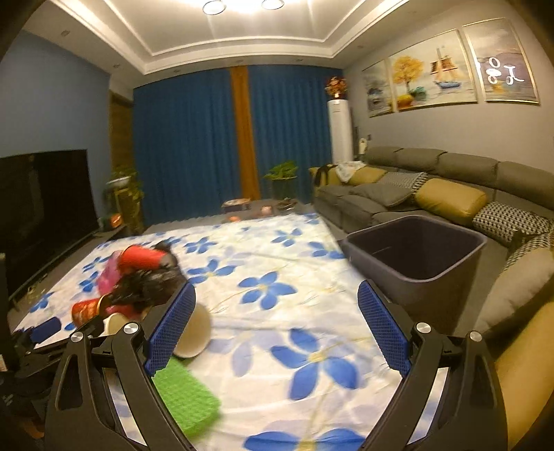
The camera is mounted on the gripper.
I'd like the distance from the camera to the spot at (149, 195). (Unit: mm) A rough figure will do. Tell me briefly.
It's about 3056 mm away.
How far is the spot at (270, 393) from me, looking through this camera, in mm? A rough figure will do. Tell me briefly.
Roughly 166 mm from the viewpoint.
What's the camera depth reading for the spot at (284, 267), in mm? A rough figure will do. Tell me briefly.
I'd estimate 415 mm.
